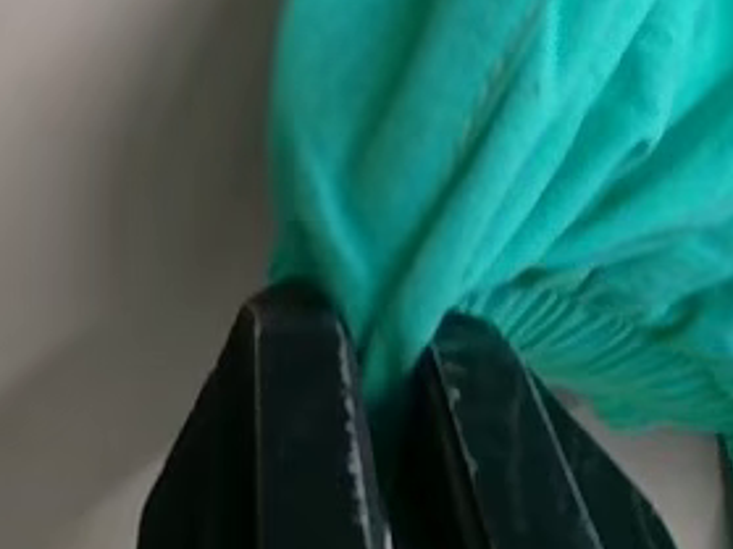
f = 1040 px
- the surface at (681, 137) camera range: 10.5 centimetres
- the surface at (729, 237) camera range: 11.0 centimetres
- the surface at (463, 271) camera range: 8.4 centimetres
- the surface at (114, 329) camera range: 11.9 centimetres
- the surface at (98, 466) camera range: 11.9 centimetres
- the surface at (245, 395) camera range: 7.3 centimetres
